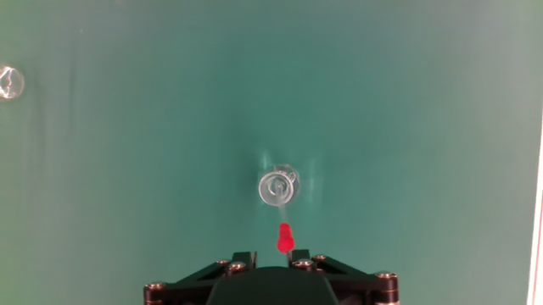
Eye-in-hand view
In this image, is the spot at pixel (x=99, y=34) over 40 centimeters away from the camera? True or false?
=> true
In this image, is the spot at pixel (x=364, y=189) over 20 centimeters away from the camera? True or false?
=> true
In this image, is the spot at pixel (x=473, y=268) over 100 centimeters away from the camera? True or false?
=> false
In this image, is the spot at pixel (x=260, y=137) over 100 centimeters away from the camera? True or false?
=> false
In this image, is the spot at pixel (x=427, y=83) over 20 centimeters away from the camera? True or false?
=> true
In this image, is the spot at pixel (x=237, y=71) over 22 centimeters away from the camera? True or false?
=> true
